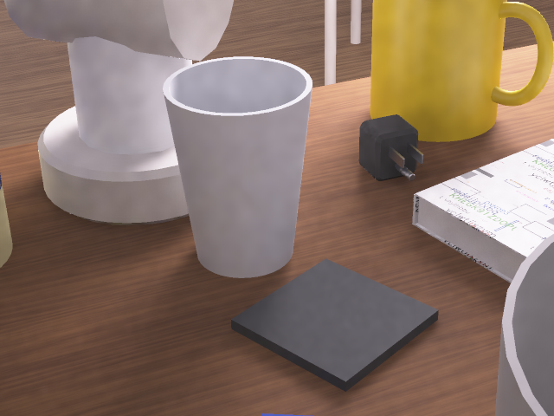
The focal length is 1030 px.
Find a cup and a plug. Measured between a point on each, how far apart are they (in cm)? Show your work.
Cup: pixel (241, 159), depth ≈ 50.1 cm
Plug: pixel (389, 148), depth ≈ 62.2 cm
Offset in the image plane ≈ 8.6 cm
Depth offset = 62.2 - 50.1 = 12.1 cm
Distance = √(offset in the image plane² + depth offset²) = √(8.6² + 12.1²) = 14.8 cm
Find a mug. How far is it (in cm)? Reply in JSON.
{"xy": [448, 63], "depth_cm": 65.4}
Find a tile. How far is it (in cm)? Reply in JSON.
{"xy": [335, 322], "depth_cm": 49.9}
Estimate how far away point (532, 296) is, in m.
0.352
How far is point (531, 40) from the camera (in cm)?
283.3
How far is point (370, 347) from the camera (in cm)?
48.2
